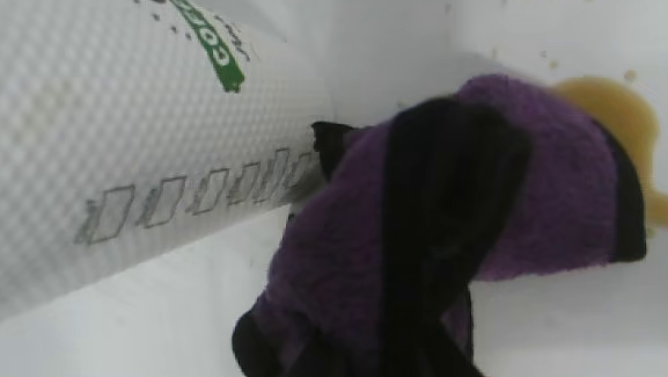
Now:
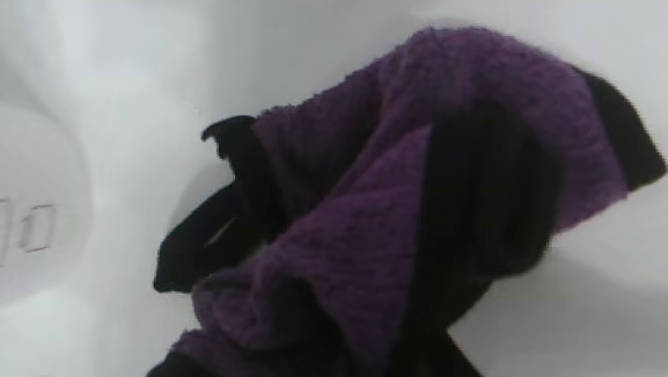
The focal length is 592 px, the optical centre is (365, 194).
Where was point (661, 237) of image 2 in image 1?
out of view
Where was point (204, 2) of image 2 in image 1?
out of view
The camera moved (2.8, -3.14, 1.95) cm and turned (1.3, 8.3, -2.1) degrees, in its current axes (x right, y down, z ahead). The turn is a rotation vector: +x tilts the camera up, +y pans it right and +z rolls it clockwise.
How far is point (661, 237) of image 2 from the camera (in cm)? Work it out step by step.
In image 1: out of view, so can't triangulate
Depth ≈ 11.7 cm
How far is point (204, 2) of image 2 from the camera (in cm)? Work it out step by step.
In image 1: out of view, so can't triangulate
Depth ≈ 15.2 cm
